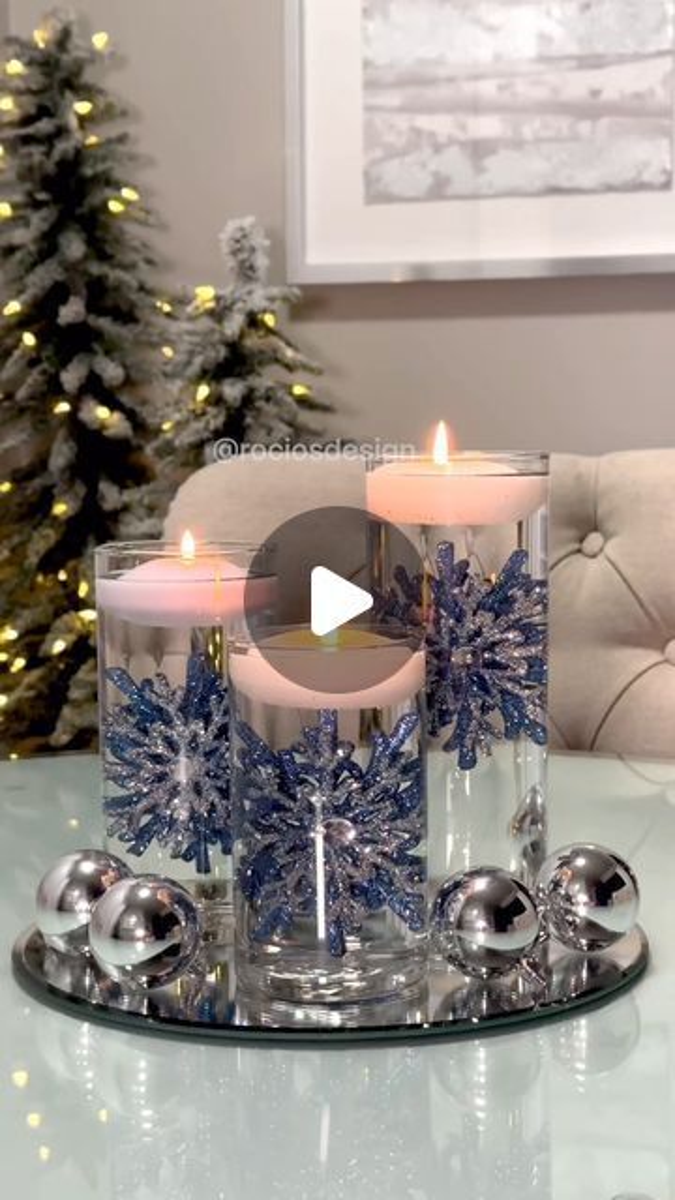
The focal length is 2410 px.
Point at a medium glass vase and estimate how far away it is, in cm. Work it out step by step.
Pixel: (171, 707)
Edges: (167, 542), (209, 932)
Apparent size = √((209 − 167)² + (932 − 542)²) = 392 px
Real size ≈ 19.8 cm
Depth = focal length × real size ÷ apparent size = 2410 × 19.8 ÷ 392 = 121.7 cm
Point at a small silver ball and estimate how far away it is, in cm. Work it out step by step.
Pixel: (484, 923)
Edges: (467, 872), (503, 974)
Apparent size = √((503 − 467)² + (974 − 872)²) = 108 px
Real size ≈ 5.2 cm
Depth = focal length × real size ÷ apparent size = 2410 × 5.2 ÷ 108 = 116.0 cm
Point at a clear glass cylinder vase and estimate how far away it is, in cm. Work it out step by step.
Pixel: (473, 644)
Edges: (454, 456), (499, 865)
Apparent size = √((499 − 454)² + (865 − 456)²) = 411 px
Real size ≈ 20.9 cm
Depth = focal length × real size ÷ apparent size = 2410 × 20.9 ÷ 411 = 122.6 cm
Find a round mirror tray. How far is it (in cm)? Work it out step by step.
Pixel: (323, 1022)
Edges: (25, 989), (638, 977)
Apparent size = √((638 − 25)² + (989 − 977)²) = 613 px
Real size ≈ 29.3 cm
Depth = focal length × real size ÷ apparent size = 2410 × 29.3 ÷ 613 = 115.2 cm
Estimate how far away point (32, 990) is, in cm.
118.9
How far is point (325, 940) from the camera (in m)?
1.125
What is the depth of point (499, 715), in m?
1.218
